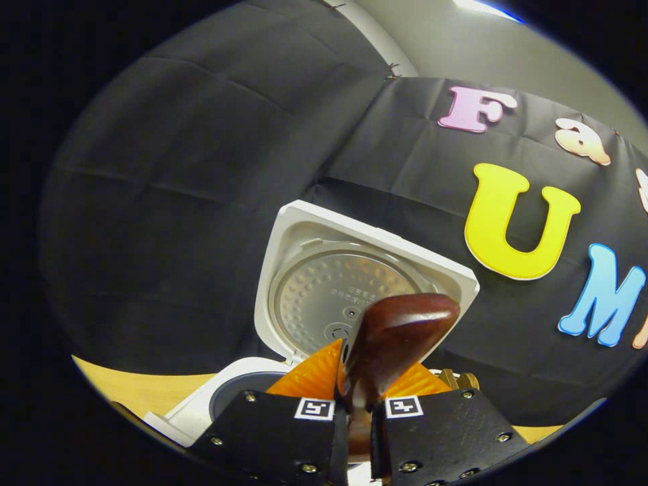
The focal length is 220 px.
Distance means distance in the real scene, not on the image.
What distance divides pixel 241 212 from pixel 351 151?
0.436 meters

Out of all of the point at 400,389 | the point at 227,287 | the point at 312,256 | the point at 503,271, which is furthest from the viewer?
the point at 227,287

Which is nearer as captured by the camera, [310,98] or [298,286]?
[298,286]

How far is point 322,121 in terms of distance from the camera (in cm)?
66.8

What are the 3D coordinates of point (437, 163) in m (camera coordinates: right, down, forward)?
(0.328, -0.276, 0.543)

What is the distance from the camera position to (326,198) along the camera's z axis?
0.701 metres

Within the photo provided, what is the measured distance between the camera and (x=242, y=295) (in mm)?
761

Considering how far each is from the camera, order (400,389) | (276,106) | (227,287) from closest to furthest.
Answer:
1. (400,389)
2. (276,106)
3. (227,287)

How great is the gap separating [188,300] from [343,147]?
820mm

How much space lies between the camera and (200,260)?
0.645m

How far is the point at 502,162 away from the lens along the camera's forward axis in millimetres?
427

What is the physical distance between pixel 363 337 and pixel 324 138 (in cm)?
78.9

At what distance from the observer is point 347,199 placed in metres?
0.669

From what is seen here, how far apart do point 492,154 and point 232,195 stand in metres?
0.821

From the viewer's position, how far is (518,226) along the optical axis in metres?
0.381

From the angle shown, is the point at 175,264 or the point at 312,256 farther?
the point at 175,264

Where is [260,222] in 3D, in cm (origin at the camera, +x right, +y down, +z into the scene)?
(-22.2, -8.1, 73.8)

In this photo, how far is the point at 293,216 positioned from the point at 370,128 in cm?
67.2

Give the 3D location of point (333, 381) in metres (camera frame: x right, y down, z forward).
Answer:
(0.001, 0.076, 0.086)

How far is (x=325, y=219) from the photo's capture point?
188 mm

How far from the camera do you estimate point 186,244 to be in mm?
609

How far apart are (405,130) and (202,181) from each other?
0.692m

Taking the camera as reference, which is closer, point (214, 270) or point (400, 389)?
point (400, 389)
